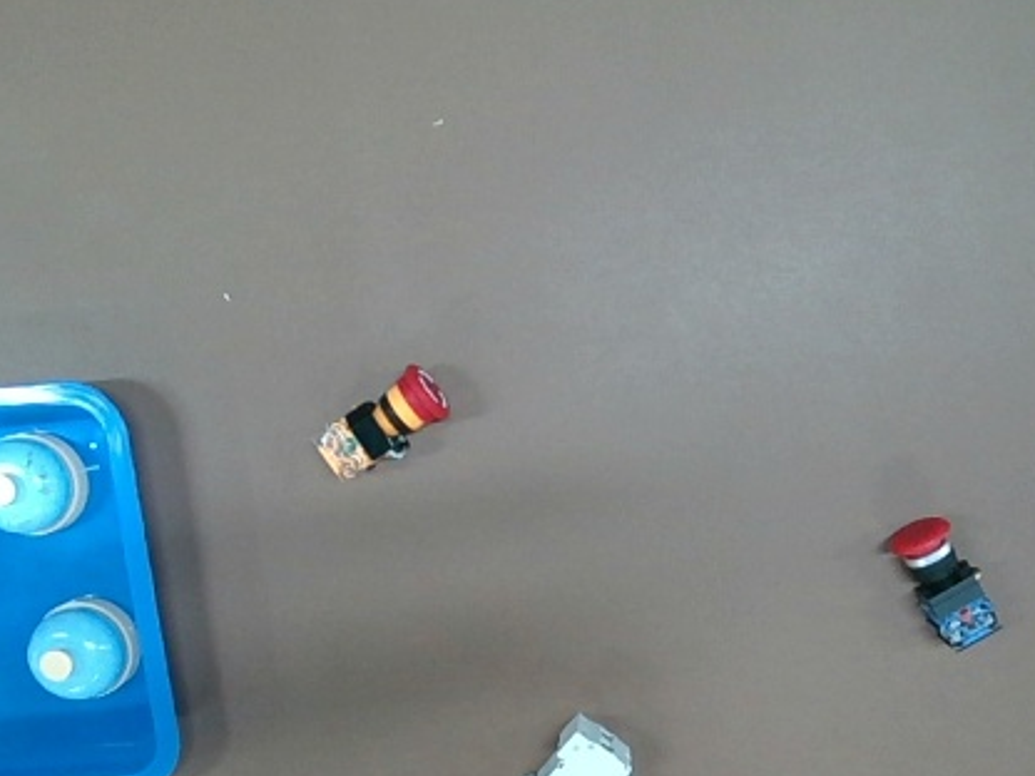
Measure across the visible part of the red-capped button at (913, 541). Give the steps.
Physical size ≈ 3.5 cm
Edges: (894, 551), (948, 524)
Apparent size = sqrt((948 - 894)^2 + (551 - 524)^2) = 60 px
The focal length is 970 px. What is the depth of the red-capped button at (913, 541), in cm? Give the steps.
Depth = focal length * physical size / apparent size = 970 * 3.5 / 60 = 56.6 cm
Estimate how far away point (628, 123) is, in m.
0.567
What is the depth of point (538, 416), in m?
0.597
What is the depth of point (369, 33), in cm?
56.2
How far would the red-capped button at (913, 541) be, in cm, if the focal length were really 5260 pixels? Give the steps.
Depth = focal length * physical size / apparent size = 5260 * 3.5 / 60 = 306.8 cm
